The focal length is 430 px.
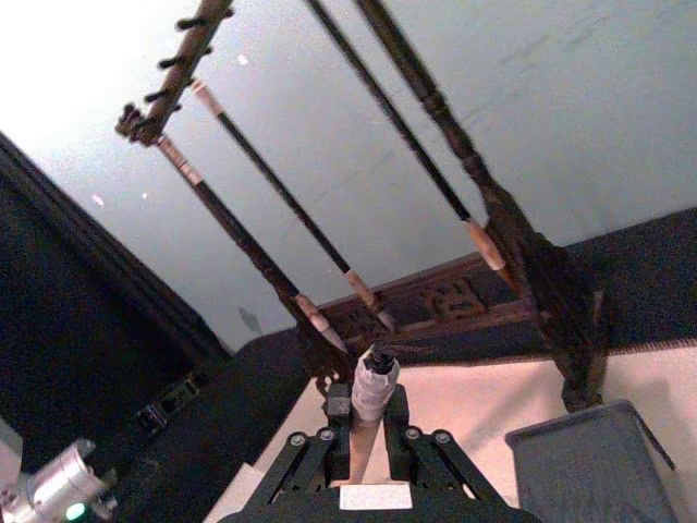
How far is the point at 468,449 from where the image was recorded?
0.302 m

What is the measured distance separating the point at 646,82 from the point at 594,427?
0.269 meters

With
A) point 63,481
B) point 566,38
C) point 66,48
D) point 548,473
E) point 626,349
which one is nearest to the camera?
point 548,473

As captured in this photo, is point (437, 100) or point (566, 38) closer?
point (437, 100)

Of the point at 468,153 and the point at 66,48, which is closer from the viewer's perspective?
the point at 468,153

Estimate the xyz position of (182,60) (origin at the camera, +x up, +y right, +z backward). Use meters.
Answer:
(0.147, -0.120, -0.311)

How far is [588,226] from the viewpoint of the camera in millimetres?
413

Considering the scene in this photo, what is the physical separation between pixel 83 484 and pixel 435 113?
44.3 cm

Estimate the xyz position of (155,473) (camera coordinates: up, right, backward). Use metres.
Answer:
(-0.239, -0.215, -0.480)

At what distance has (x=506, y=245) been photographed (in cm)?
26.1

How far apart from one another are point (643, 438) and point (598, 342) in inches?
4.28

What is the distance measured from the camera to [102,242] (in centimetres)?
101.0

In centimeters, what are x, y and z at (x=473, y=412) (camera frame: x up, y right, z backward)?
(-11.6, 9.8, -32.8)

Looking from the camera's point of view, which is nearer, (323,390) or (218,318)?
(323,390)

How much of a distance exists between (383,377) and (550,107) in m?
0.324

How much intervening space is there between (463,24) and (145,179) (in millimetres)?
637

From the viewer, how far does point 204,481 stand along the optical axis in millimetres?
548

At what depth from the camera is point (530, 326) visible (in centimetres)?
36.0

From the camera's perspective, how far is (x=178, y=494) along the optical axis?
22.51 inches

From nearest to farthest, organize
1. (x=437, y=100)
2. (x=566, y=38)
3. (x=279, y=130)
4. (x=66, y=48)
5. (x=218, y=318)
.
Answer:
(x=437, y=100) < (x=566, y=38) < (x=279, y=130) < (x=66, y=48) < (x=218, y=318)

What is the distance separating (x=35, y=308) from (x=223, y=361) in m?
0.422

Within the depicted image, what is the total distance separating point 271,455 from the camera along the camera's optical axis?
0.485 meters

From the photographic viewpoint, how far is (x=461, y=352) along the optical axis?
399 millimetres
